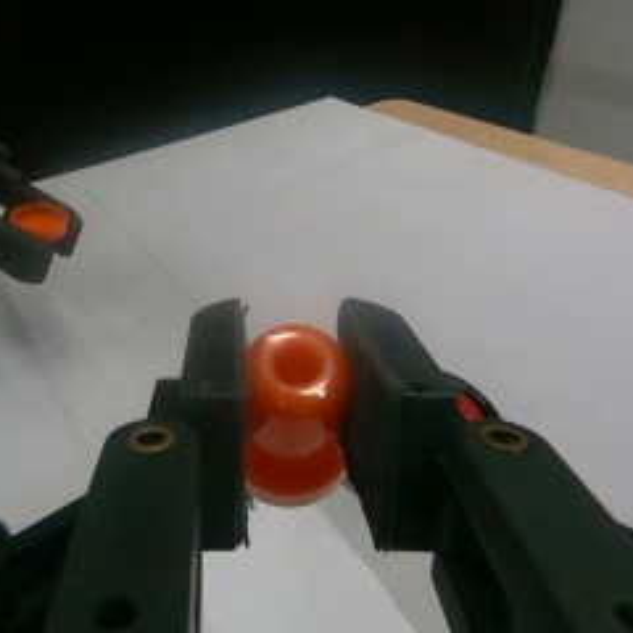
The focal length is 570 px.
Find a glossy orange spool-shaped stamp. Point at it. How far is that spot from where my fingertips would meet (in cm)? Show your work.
Where the fingertips would meet: at (286, 359), depth ≈ 11.2 cm
Glossy orange spool-shaped stamp: at (299, 367), depth ≈ 8.6 cm
Ahead = object depth − fingertip depth = 8.6 − 11.2 = -2.6 cm
Right of the fingertips ≈ 0.0 cm
Down from the fingertips ≈ -0.1 cm
Total distance = √(ahead² + right² + down²) = √((-2.6)² + 0.0² + (-0.1)²) = 2.6 cm
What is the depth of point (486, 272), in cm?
33.4
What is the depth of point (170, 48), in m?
0.728
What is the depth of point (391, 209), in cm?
40.5
